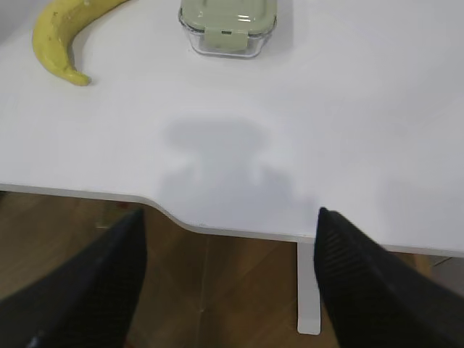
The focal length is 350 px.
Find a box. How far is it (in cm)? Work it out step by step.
Pixel: (228, 25)
Edges: (184, 29), (274, 29)
Apparent size = 274 - 184 = 90 px
Real size ≈ 9.5 cm
Depth = focal length · real size / apparent size = 350 · 9.5 / 90 = 36.9 cm
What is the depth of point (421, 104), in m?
0.398
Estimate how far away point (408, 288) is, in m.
0.075
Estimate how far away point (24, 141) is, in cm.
35.0
